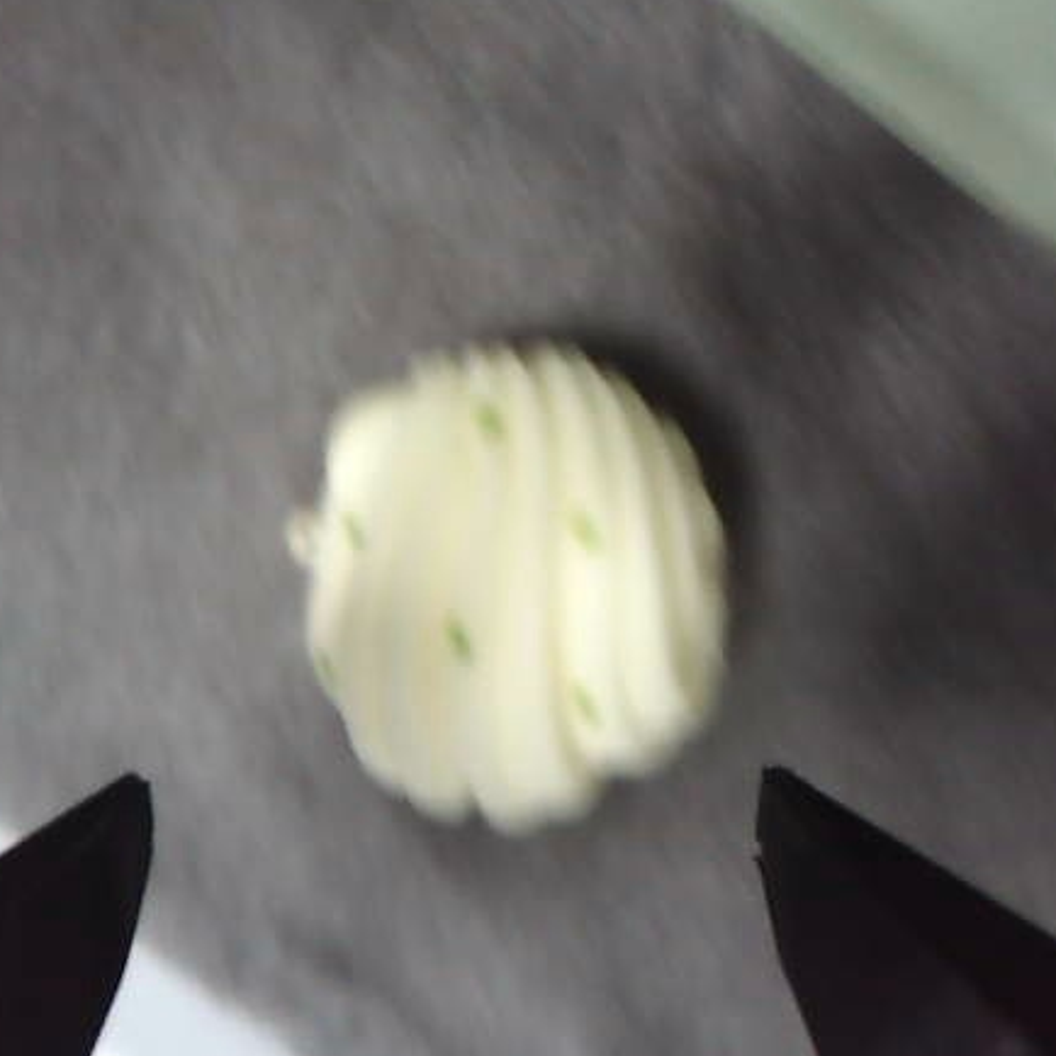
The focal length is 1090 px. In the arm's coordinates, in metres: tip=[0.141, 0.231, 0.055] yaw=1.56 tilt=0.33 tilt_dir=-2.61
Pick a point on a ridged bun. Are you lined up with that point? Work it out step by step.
Ridged bun: at (517, 587)
Going straight down, the gripper lands at: (472, 781)
Offset right in the picture: about 0.005 m
Offset up in the picture: about 0.025 m
Picture right, in the arm's axes = (cos(yaw), sin(yaw)) = (cos(1.56), sin(1.56)) = (0.011, 1.000)
Picture up, in the arm's axes = (-sin(yaw), cos(yaw)) = (-1.000, 0.011)
Move = offset right * picture right + offset up * picture up = 0.005 * (0.011, 1.000) + 0.025 * (-1.000, 0.011) = (-0.025, 0.005) m
Target = tip + move = (0.141, 0.231) + (-0.025, 0.005) = (0.116, 0.236) m
Length of the move = sqrt((-0.025)^2 + 0.005^2) = 0.025 m
Lined up (within 0.02 m)? 0.025 >= 0.02, so no
